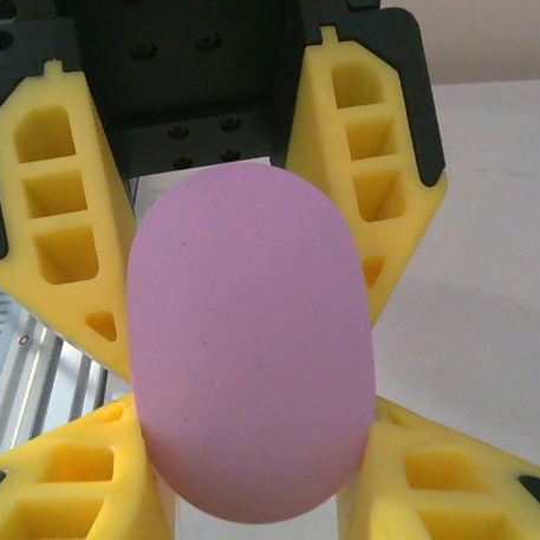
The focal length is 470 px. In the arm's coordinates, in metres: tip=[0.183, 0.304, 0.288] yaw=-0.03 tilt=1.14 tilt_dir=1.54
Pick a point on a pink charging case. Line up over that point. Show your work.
Pink charging case: pixel (251, 327)
Going straight down, the gripper lands at: (259, 422)
Gap right in the image ≈ -0.001 m
Gap up in the image ≈ 0.005 m
Image right, in the arm's axes = (cos(yaw), sin(yaw)) = (cos(-0.03), sin(-0.03)) = (1.000, -0.030)
Image up, in the arm's axes = (-sin(yaw), cos(yaw)) = (0.030, 1.000)
Move = gap right × image right + gap up × image up = -0.001 × (1.000, -0.030) + 0.005 × (0.030, 1.000) = (-0.001, 0.005) m
New position = tip + move = (0.183, 0.304) + (-0.001, 0.005) = (0.182, 0.309) m
Length of the move = √((-0.001)² + 0.005²) = 0.005 m
Lined up to begin with (within 0.02 m)? 0.005 < 0.02, so yes
